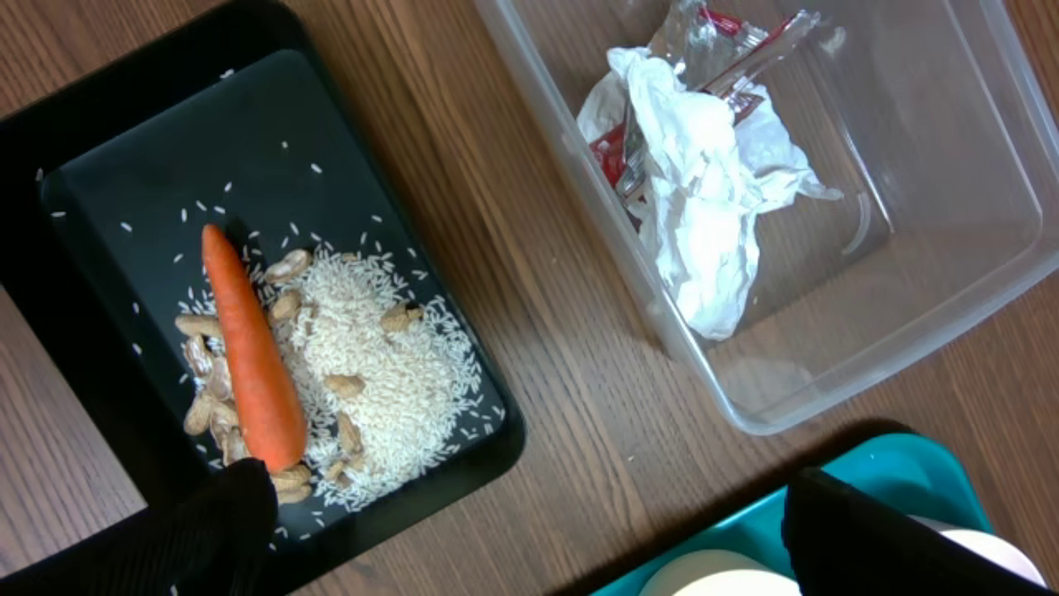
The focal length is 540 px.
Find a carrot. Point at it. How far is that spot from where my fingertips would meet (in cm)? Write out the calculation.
Where the fingertips would meet: at (526, 489), depth ≈ 9.5 cm
Carrot: at (262, 388), depth ≈ 27.9 cm
Ahead = object depth − fingertip depth = 27.9 − 9.5 = 18.4 cm
Right of the fingertips ≈ -14.0 cm
Down from the fingertips ≈ 1.3 cm
Total distance = √(ahead² + right² + down²) = √(18.4² + (-14.0)² + 1.3²) = 23.2 cm
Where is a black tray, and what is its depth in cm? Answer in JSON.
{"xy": [129, 148], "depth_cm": 29.0}
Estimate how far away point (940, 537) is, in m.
0.068
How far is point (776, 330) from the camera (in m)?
0.326
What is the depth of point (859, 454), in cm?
32.8
